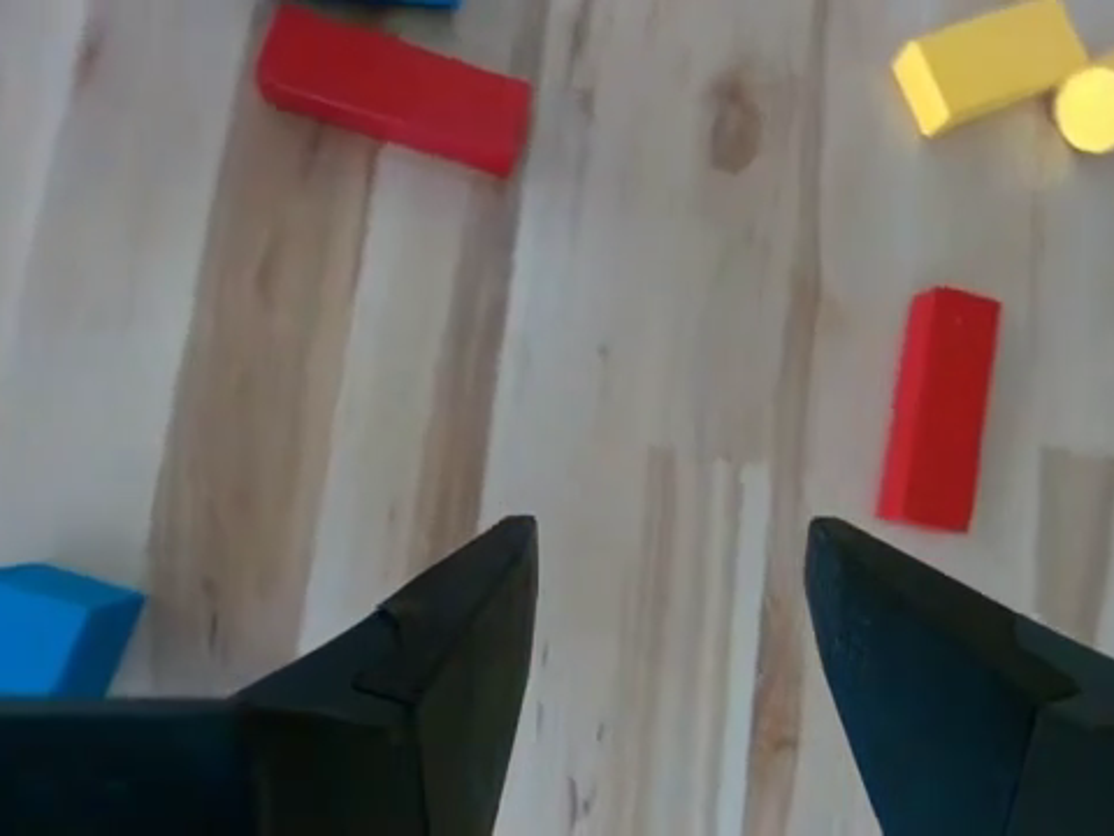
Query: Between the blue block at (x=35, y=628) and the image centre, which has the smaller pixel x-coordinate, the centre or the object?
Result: the object
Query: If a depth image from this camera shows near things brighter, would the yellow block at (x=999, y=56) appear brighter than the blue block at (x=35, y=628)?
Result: no
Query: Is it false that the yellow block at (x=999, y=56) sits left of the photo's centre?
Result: yes
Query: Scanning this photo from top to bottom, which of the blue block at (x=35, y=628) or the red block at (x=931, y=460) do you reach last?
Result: the blue block
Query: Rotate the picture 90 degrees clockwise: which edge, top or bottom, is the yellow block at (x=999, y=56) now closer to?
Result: bottom
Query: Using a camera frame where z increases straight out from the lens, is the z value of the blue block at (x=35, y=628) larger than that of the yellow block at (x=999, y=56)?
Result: no
